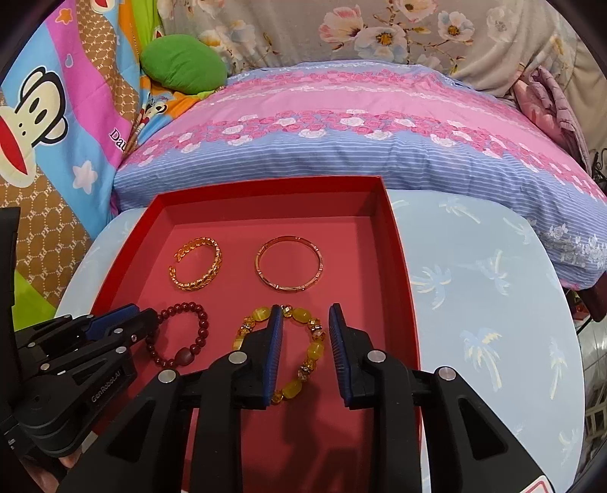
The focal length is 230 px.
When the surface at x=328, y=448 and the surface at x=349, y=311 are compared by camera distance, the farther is the surface at x=349, y=311.
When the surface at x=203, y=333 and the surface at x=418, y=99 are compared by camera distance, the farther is the surface at x=418, y=99.
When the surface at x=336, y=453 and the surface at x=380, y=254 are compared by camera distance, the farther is the surface at x=380, y=254.
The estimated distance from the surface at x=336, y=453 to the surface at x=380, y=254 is 0.156 m.
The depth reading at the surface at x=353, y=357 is 0.080 m.
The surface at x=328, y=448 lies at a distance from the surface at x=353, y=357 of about 0.087 m.
